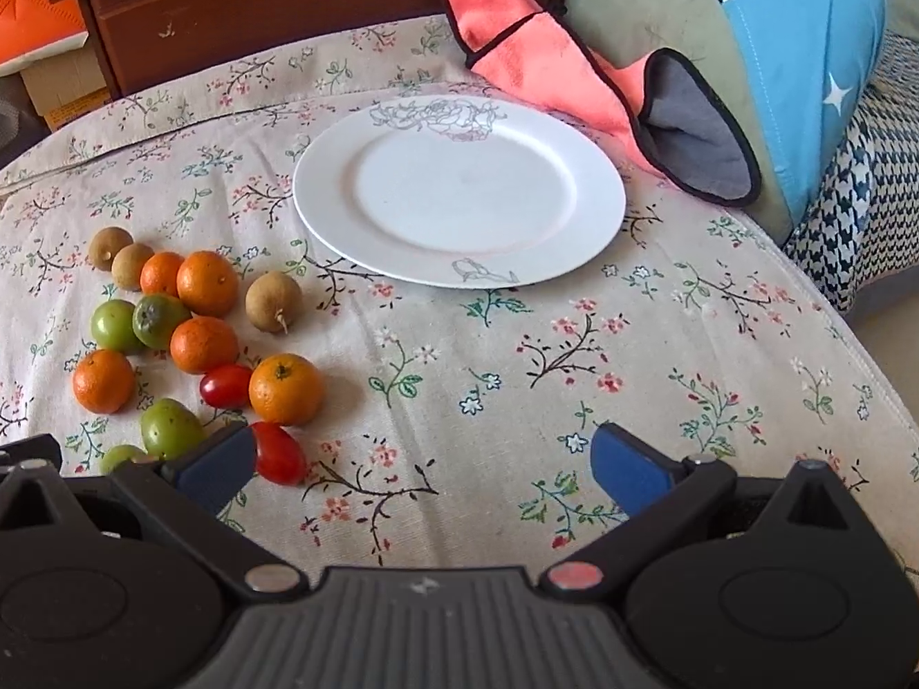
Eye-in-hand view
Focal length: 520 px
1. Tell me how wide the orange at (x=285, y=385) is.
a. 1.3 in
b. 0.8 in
a
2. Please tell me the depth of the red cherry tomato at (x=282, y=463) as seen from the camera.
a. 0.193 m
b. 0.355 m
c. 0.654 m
a
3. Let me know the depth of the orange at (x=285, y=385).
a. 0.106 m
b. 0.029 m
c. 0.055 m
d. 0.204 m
d
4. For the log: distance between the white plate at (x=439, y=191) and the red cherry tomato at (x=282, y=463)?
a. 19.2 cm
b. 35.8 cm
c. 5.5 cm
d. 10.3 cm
a
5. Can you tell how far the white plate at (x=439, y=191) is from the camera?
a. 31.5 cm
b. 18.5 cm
a
